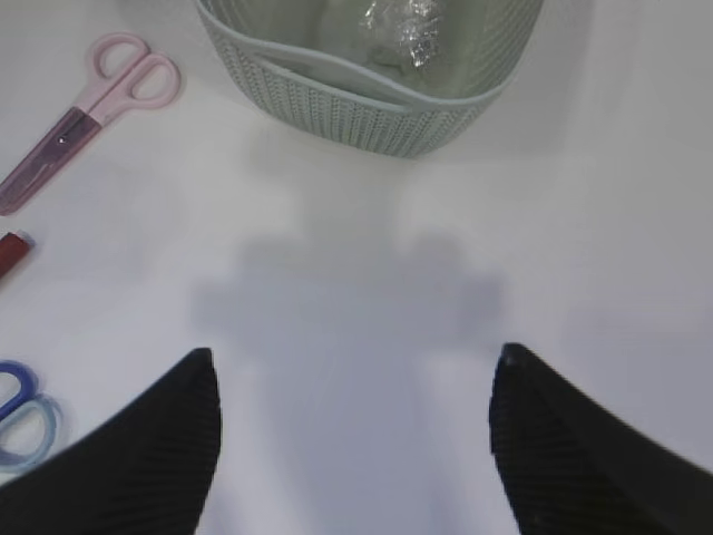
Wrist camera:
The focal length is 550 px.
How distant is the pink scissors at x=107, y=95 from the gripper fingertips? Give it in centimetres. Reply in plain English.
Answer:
Straight-line range from the fingertips to the pink scissors at x=107, y=95: 25.1 centimetres.
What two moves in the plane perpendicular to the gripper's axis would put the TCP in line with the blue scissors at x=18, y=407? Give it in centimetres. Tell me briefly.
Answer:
Go 15.4 centimetres left and 10.1 centimetres down.
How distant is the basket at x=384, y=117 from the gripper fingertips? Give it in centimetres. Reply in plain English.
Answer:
Straight-line range from the fingertips to the basket at x=384, y=117: 15.2 centimetres.
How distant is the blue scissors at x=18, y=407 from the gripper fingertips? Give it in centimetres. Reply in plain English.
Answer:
Straight-line range from the fingertips to the blue scissors at x=18, y=407: 21.2 centimetres.
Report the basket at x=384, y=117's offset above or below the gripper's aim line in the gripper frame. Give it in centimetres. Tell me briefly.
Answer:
Go 2.4 centimetres up.
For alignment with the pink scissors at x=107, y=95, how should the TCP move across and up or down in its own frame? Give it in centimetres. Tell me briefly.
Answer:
Move 13.1 centimetres left and 2.4 centimetres up.
